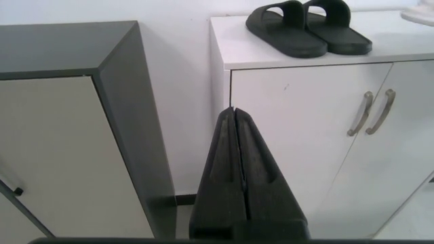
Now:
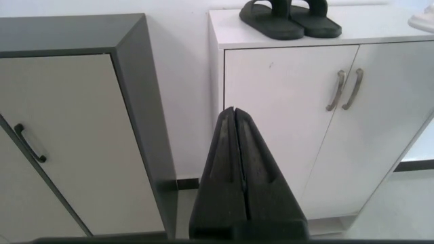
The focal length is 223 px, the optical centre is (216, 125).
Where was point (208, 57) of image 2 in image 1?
[209, 70]
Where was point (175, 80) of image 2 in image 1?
[174, 93]
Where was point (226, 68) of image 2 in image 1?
[230, 91]
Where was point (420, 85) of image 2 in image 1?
out of view
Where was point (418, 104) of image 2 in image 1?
out of view
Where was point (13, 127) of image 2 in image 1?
out of view
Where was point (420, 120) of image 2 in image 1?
out of view
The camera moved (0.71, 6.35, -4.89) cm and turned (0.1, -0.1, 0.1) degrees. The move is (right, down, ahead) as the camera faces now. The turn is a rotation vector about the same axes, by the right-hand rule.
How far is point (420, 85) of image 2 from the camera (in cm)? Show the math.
Same point in image 1: out of view, so can't triangulate
Depth ≈ 59.9 cm
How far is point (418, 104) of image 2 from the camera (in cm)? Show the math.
Same point in image 1: out of view, so can't triangulate
Depth ≈ 63.8 cm
